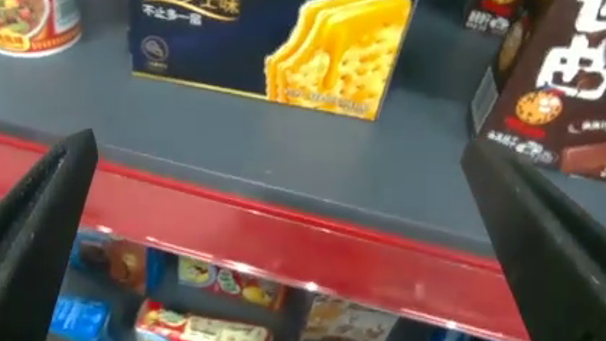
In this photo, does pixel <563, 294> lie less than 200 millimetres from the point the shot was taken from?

yep

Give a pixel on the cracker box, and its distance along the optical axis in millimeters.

<271, 18>, 263 millimetres

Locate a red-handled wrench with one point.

red-handled wrench not visible

